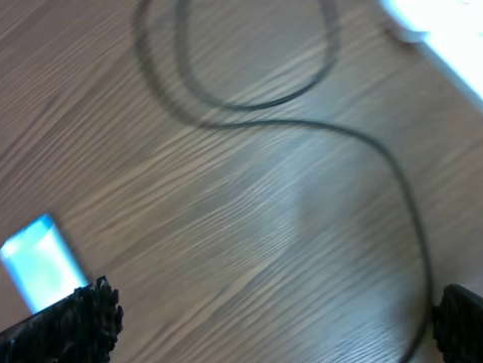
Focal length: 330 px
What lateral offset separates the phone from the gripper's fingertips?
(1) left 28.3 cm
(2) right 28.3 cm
1
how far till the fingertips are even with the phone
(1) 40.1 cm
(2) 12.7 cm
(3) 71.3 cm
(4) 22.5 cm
4
